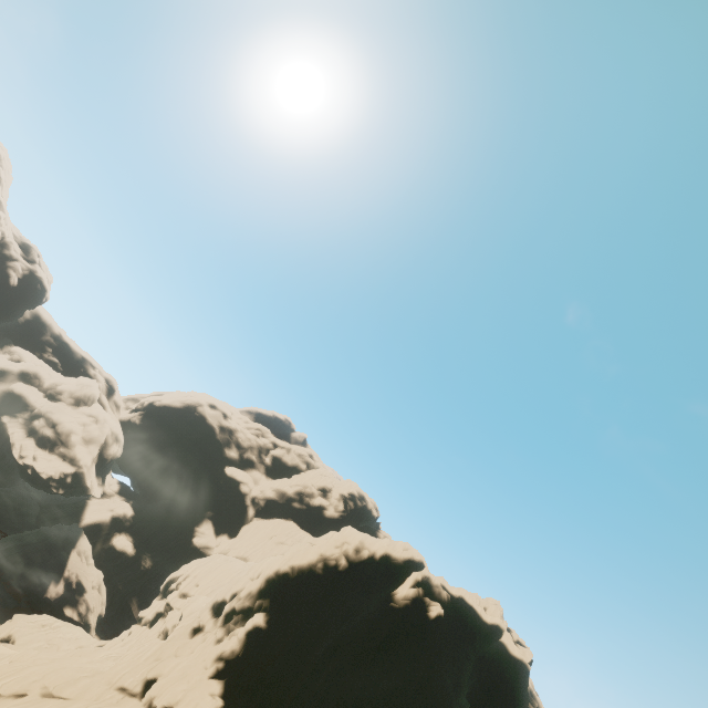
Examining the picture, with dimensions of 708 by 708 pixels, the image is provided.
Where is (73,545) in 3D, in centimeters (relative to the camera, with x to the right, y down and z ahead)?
(-5184, 3548, 6544)

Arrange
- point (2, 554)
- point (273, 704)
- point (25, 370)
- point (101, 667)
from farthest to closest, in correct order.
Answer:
point (25, 370) > point (2, 554) > point (101, 667) > point (273, 704)

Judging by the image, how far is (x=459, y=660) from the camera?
108ft

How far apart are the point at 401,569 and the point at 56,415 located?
76907 millimetres

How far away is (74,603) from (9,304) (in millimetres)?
51149

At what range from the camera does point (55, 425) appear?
71.9 meters

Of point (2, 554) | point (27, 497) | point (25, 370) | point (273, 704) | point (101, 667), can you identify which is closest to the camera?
point (273, 704)

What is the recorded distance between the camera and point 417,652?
29.8 meters

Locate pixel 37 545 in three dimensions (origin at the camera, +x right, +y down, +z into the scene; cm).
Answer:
(-5624, 3406, 6281)

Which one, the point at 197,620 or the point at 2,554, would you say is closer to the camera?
the point at 197,620

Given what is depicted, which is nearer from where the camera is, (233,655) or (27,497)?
(233,655)

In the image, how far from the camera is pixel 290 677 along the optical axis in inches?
1168

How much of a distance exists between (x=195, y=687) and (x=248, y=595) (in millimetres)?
6993

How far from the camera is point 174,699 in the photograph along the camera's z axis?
26.3 m

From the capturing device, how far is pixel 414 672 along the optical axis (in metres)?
29.7

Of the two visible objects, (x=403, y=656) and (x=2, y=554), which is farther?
(x=2, y=554)

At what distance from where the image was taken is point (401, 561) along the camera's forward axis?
34.7m

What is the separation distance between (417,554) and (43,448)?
72449 mm

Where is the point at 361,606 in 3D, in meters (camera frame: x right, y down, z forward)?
(0.67, 23.68, 33.16)

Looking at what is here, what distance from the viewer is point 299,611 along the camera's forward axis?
31.5 meters

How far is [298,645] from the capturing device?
30.5 m

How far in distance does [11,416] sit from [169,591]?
5070cm

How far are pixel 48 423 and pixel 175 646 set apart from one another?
6105 cm
